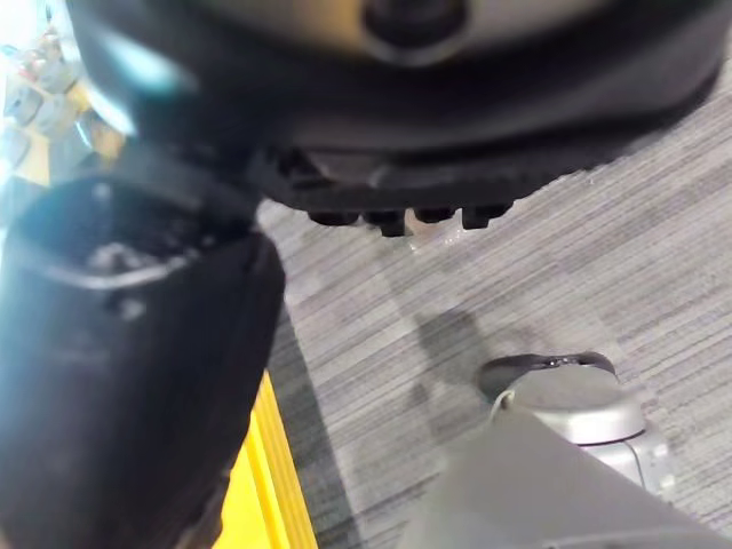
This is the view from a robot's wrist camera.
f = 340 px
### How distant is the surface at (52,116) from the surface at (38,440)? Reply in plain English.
Roughly 91.3 centimetres.

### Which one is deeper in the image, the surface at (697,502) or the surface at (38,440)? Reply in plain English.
The surface at (697,502), I'd say.

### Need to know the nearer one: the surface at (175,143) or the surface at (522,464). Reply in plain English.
The surface at (175,143) is the nearer one.

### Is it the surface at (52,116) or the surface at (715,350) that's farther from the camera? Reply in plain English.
The surface at (52,116), I'd say.

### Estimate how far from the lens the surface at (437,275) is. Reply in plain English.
Looks like 60.6 centimetres.

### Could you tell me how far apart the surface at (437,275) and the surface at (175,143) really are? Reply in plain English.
Best guess: 57.2 centimetres.

